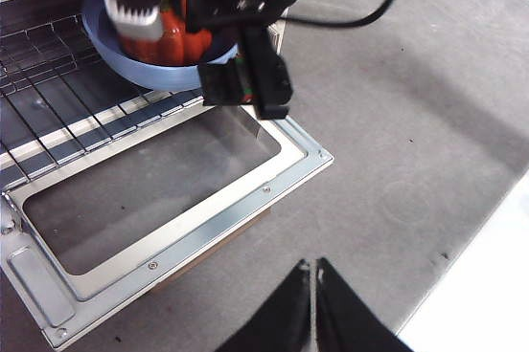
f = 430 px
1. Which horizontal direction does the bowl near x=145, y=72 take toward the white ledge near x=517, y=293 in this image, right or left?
right
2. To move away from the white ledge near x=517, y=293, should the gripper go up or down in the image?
up
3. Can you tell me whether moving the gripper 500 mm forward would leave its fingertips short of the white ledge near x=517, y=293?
no
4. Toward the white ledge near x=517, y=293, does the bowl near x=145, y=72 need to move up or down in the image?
down
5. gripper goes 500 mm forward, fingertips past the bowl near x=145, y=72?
yes
